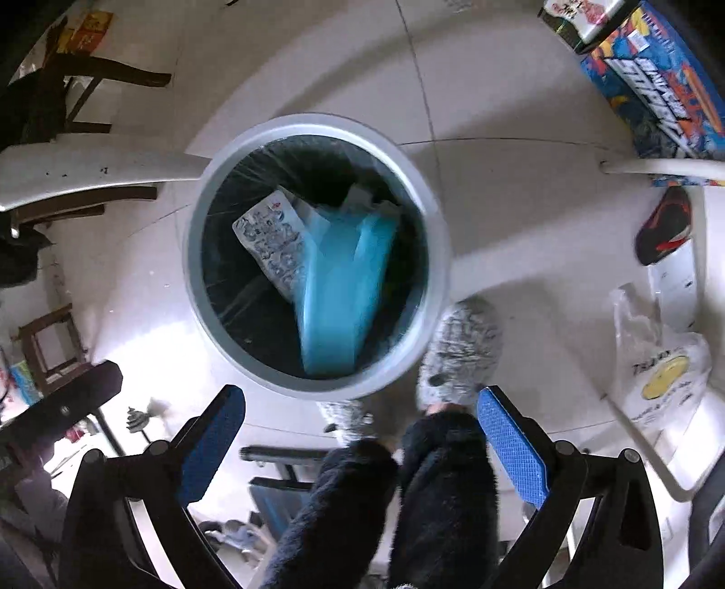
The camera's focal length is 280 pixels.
depth of the spot at [578, 285]: 38.6 cm
the spot at [480, 282] range from camera: 43.5 cm
farther of the spot at [587, 255] and the spot at [556, 408]: the spot at [556, 408]
nearest to cam (the spot at [351, 409]|the spot at [371, 267]): the spot at [371, 267]
lens-to-spot at [305, 135] distance: 19.6 cm
measured distance the spot at [578, 285] to the spot at [305, 135]: 48.1 cm
